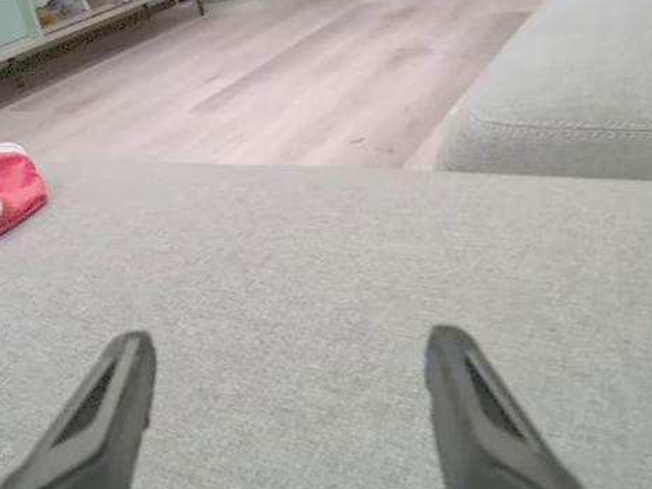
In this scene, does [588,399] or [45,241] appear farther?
[45,241]

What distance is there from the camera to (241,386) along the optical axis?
24.7 cm

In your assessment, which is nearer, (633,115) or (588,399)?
(588,399)

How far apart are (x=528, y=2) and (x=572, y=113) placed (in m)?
2.04

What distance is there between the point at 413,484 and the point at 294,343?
0.276 ft

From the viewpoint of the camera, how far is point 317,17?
2700 millimetres

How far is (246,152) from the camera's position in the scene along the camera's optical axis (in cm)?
156.3

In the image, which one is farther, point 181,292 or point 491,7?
point 491,7

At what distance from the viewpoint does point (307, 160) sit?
1465 mm

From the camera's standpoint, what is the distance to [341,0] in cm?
293.1

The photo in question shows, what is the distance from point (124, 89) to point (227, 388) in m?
2.11

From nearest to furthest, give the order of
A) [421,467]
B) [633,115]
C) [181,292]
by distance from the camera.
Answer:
[421,467] → [181,292] → [633,115]

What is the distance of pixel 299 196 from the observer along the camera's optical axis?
15.94 inches

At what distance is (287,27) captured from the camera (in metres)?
2.64

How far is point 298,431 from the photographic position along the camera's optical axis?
0.22 meters

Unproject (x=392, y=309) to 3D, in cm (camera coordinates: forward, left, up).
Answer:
(27.6, -2.7, -2.6)

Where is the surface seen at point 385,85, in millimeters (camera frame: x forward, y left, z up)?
(1833, -153, 412)

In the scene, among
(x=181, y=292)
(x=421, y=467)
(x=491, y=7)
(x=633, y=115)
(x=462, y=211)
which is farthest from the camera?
(x=491, y=7)

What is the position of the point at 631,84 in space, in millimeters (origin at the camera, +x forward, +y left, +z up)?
(565, -241, 126)

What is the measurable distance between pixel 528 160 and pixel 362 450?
408mm

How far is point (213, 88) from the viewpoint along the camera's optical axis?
2070mm

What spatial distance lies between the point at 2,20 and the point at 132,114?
2.083ft

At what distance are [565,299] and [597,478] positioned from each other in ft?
0.29
